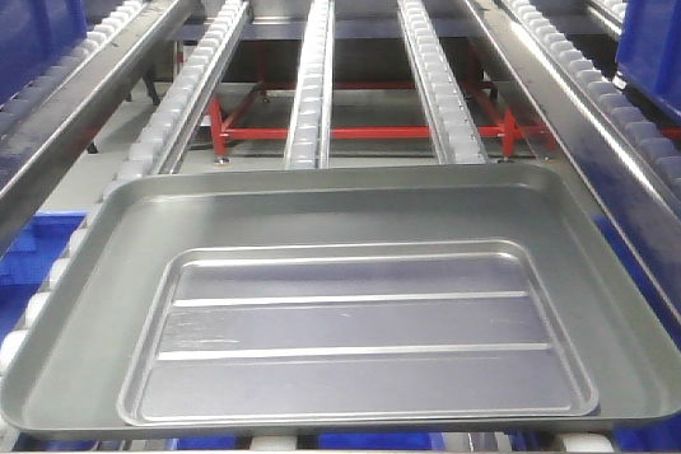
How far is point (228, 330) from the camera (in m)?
0.361
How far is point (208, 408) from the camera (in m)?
0.313
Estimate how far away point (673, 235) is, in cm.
40.2
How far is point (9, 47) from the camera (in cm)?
66.0
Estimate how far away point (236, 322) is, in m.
0.367
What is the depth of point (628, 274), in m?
0.379
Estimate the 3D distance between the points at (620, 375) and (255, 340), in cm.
19.8
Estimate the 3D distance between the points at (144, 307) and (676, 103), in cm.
51.9
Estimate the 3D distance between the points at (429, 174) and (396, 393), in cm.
22.3
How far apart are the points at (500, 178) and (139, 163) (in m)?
0.316
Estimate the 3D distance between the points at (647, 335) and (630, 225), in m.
0.099
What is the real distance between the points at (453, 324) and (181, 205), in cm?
24.1
